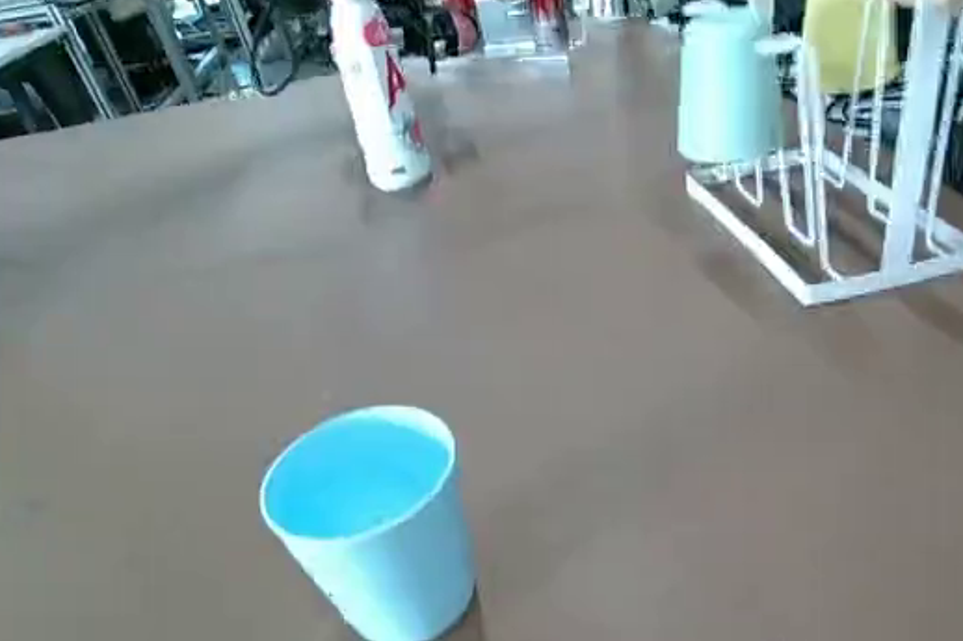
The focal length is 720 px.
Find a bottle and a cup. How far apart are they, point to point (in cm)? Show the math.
Bottle: at (389, 134), depth ≈ 70.7 cm
Cup: at (361, 500), depth ≈ 32.8 cm
Gap in the image plane ≈ 32.4 cm
Depth gap = 70.7 - 32.8 = 37.9 cm
Total distance = √(gap in the image plane² + depth gap²) = √(32.4² + 37.9²) = 49.9 cm
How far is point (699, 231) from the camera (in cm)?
58.4
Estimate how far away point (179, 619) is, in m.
0.341
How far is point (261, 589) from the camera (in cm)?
34.9
